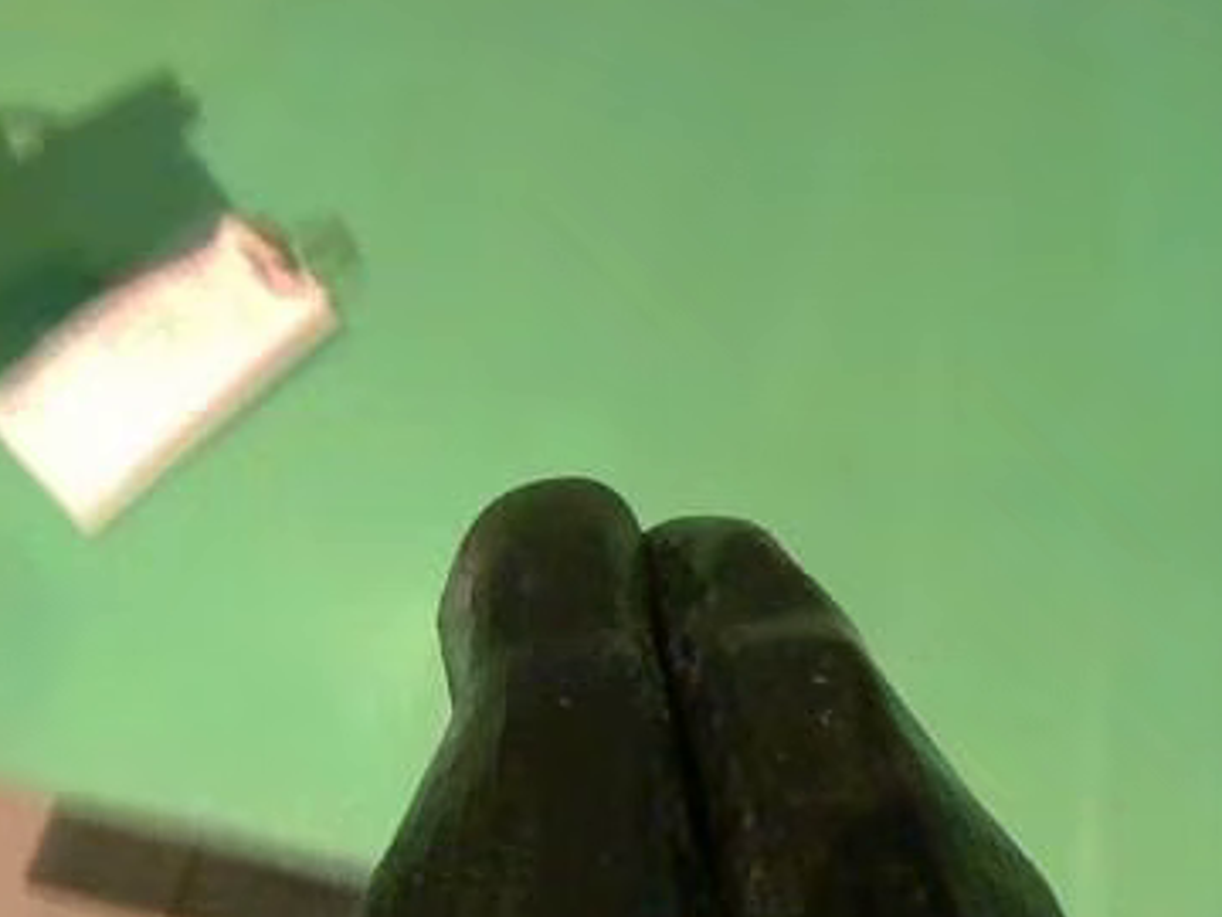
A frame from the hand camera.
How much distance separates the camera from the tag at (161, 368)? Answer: 13.0 inches or so.
